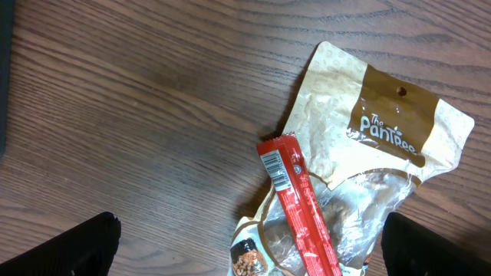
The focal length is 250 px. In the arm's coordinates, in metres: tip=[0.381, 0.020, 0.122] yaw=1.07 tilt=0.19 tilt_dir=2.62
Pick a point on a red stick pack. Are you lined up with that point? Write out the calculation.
Red stick pack: pixel (280, 152)
Spot straight below the gripper: (244, 139)
Gap right in the image ≈ 0.028 m
Gap up in the image ≈ -0.006 m
Image right, in the arm's axes = (cos(yaw), sin(yaw)) = (cos(1.07), sin(1.07)) = (0.480, 0.877)
Image up, in the arm's axes = (-sin(yaw), cos(yaw)) = (-0.877, 0.480)
Move = gap right × image right + gap up × image up = 0.028 × (0.480, 0.877) + (-0.006) × (-0.877, 0.480) = (0.019, 0.022) m
New position = tip + move = (0.381, 0.020) + (0.019, 0.022) = (0.400, 0.042) m
Distance to move = √(0.019² + 0.022²) = 0.029 m
Lined up (within 0.02 m)? 0.029 ≥ 0.02, so no
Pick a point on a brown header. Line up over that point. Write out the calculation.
Brown header: pixel (393, 117)
Spot straight below the gripper: (244, 139)
Gap right in the image ≈ 0.115 m
Gap up in the image ≈ 0.024 m
Image right, in the arm's axes = (cos(yaw), sin(yaw)) = (cos(1.07), sin(1.07)) = (0.480, 0.877)
Image up, in the arm's axes = (-sin(yaw), cos(yaw)) = (-0.877, 0.480)
Move = gap right × image right + gap up × image up = 0.115 × (0.480, 0.877) + 0.024 × (-0.877, 0.480) = (0.034, 0.112) m
New position = tip + move = (0.381, 0.020) + (0.034, 0.112) = (0.415, 0.132) m
Distance to move = √(0.034² + 0.112²) = 0.117 m
Already lined up (within 0.02 m)? 0.117 ≥ 0.02, so no
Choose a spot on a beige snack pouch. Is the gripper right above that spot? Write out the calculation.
Beige snack pouch: pixel (382, 134)
Spot straight below the gripper: (244, 139)
Gap right in the image ≈ 0.107 m
Gap up in the image ≈ 0.012 m
Image right, in the arm's axes = (cos(yaw), sin(yaw)) = (cos(1.07), sin(1.07)) = (0.480, 0.877)
Image up, in the arm's axes = (-sin(yaw), cos(yaw)) = (-0.877, 0.480)
Move = gap right × image right + gap up × image up = 0.107 × (0.480, 0.877) + 0.012 × (-0.877, 0.480) = (0.041, 0.100) m
New position = tip + move = (0.381, 0.020) + (0.041, 0.100) = (0.422, 0.120) m
Distance to move = √(0.041² + 0.100²) = 0.108 m
Lined up (within 0.02 m)? 0.108 ≥ 0.02, so no
